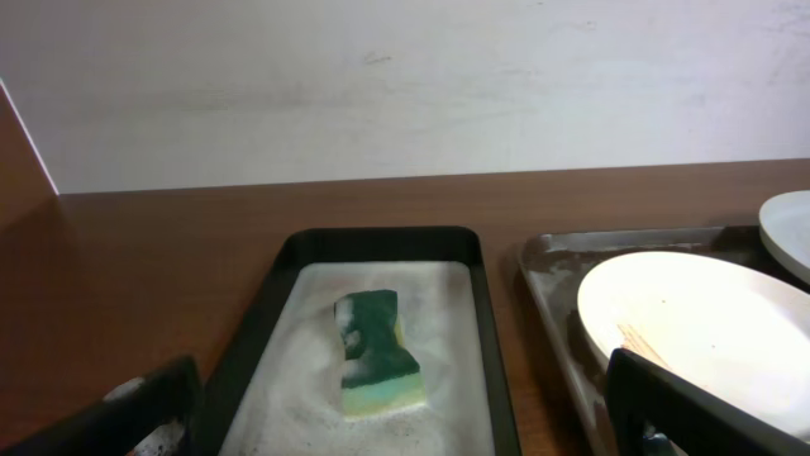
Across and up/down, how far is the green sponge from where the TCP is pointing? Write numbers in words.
Left: two centimetres, down: thirteen centimetres.
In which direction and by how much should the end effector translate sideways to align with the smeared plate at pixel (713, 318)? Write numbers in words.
Right: twenty-five centimetres.
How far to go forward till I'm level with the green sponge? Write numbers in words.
Twelve centimetres.
